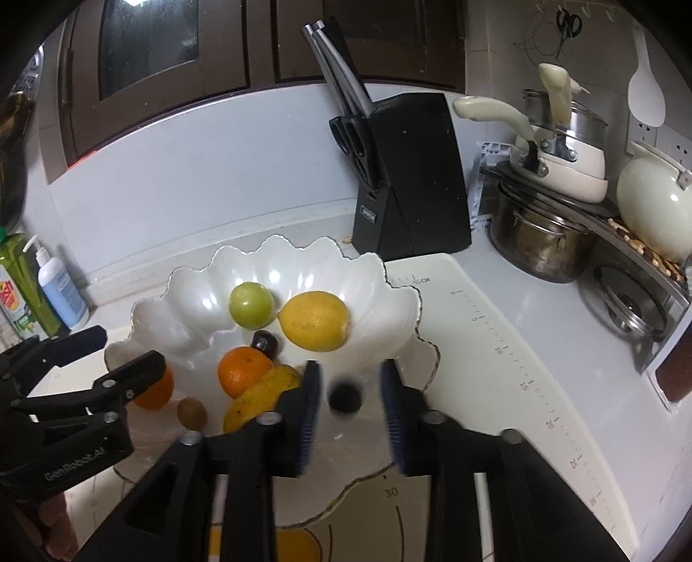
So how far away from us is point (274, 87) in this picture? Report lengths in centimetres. I'd say 30.6 cm.
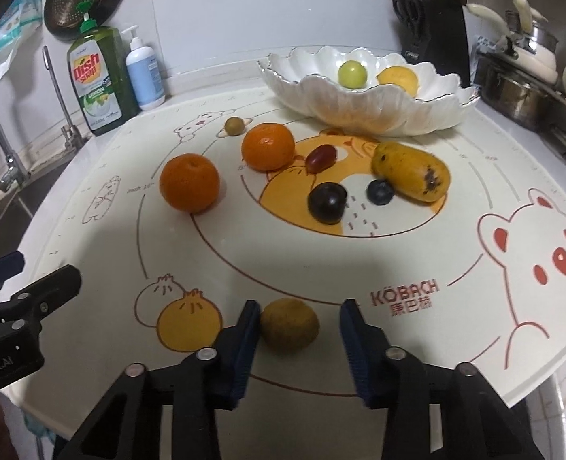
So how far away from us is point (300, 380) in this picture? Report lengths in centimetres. I'd say 10.6 cm.
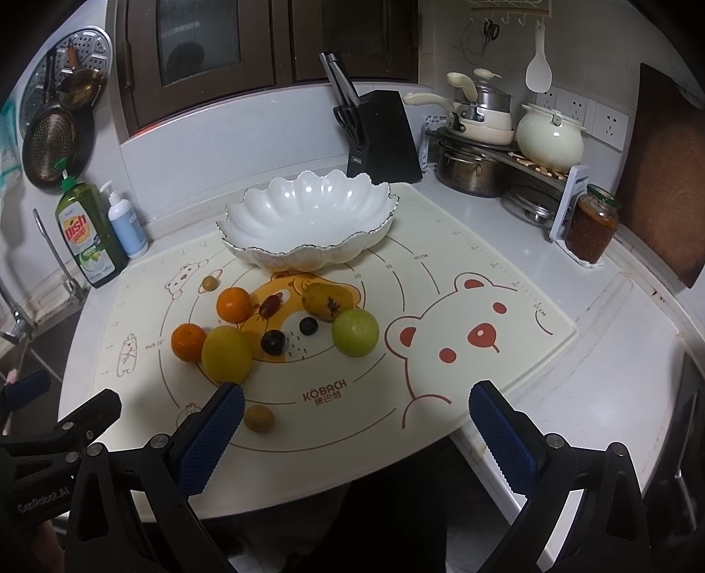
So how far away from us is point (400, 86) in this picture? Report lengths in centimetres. I'd say 52.8 cm.
